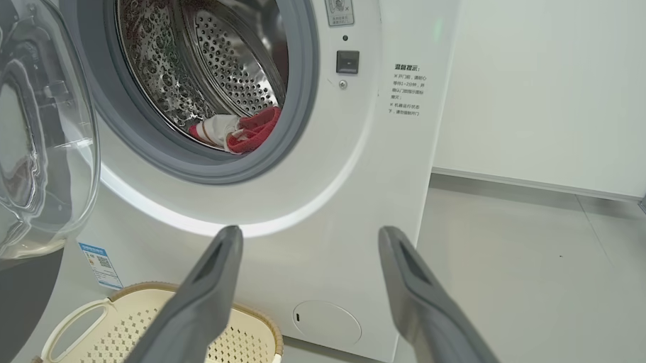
Say the depth of the drum at (225, 57).
=> around 76.0 centimetres
Say the depth of the point at (604, 15).
=> around 73.5 centimetres
Say the depth of the point at (119, 155).
=> around 46.0 centimetres
Say the depth of the point at (250, 62).
=> around 74.9 centimetres
Say the depth of the point at (200, 59).
=> around 76.6 centimetres
Say the depth of the point at (190, 305).
=> around 7.3 centimetres
i need the depth for the point at (334, 316)
=> around 47.4 centimetres
Tell me the distance from the camera to the point at (336, 1).
=> around 32.1 centimetres
